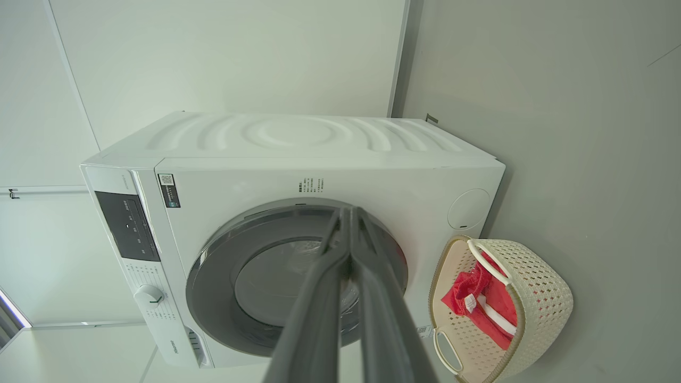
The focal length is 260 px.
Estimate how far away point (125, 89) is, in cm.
86.9
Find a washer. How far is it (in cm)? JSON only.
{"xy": [221, 188], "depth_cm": 44.4}
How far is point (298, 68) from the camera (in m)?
0.912
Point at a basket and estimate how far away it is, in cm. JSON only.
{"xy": [538, 289], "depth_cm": 40.7}
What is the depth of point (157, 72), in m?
0.857
